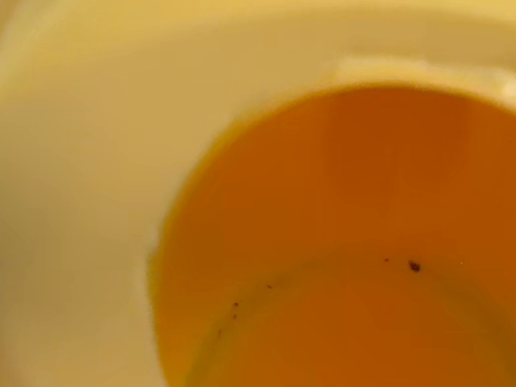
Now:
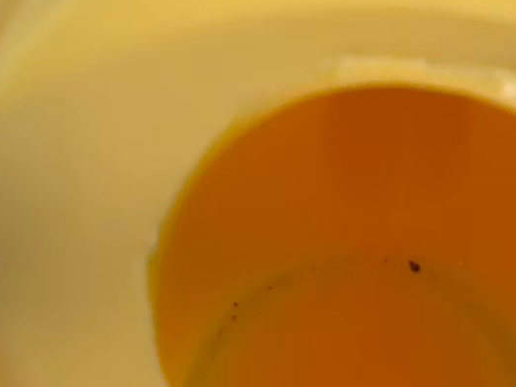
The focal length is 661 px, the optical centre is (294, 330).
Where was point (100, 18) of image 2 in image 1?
moved
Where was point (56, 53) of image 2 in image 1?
moved
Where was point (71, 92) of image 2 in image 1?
moved
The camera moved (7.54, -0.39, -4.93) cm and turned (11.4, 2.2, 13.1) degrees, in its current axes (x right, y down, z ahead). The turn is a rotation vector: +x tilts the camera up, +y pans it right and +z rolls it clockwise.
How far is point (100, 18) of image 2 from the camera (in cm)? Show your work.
In image 1: it moved, so can't triangulate
Estimated depth ≈ 6.1 cm
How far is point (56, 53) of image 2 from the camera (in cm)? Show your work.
In image 1: it moved, so can't triangulate
Estimated depth ≈ 6.1 cm
